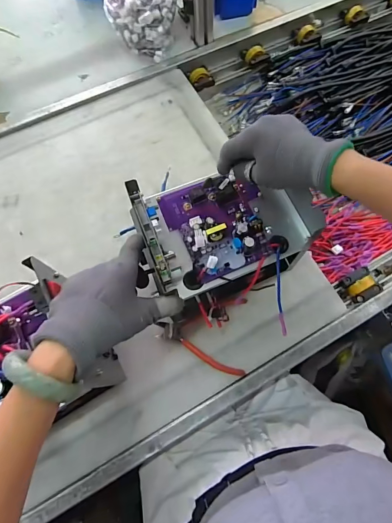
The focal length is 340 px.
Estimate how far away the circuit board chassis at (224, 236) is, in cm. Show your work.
Endpoints: (132, 227), (324, 216)
Physical size ≈ 24.4 cm
Apparent size = √((324 - 132)² + (227 - 216)²) = 192 px
Distance = focal length · physical size / apparent size = 340 · 24.4 / 192 = 43.2 cm
